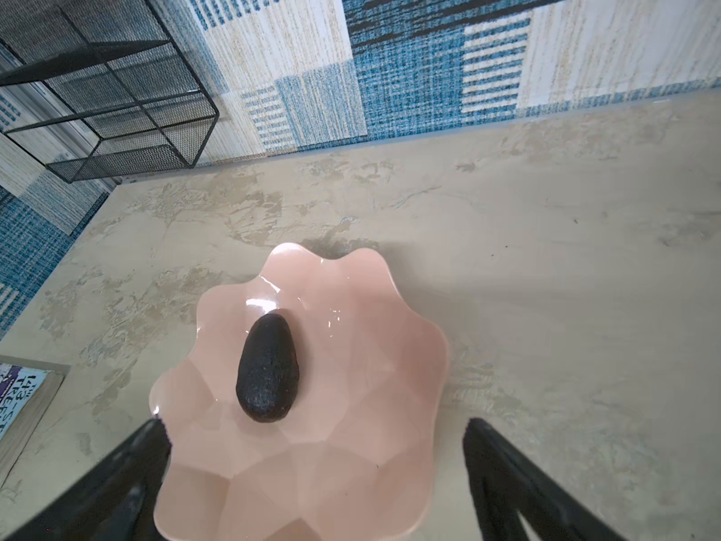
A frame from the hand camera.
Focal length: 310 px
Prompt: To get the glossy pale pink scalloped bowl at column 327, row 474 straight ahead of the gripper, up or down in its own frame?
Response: down

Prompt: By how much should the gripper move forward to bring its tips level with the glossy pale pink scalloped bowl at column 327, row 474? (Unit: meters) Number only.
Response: 0.083

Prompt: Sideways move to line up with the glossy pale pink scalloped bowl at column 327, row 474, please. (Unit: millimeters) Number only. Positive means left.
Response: -12

